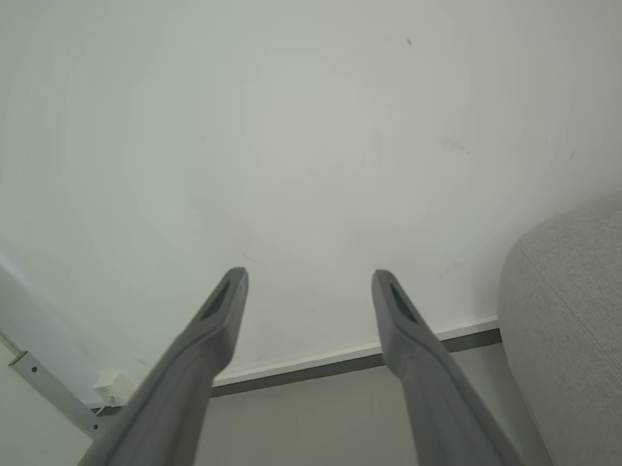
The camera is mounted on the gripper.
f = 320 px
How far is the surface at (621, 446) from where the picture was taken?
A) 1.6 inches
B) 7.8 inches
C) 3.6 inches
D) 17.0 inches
B)
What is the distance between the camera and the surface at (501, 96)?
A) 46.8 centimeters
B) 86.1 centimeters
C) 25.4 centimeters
A)
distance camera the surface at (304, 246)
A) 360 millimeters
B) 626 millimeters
B)
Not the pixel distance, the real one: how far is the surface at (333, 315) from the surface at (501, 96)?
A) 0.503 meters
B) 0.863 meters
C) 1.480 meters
A)
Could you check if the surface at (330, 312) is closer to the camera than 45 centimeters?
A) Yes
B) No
B)
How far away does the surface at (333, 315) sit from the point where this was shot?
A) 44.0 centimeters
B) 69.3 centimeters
B)
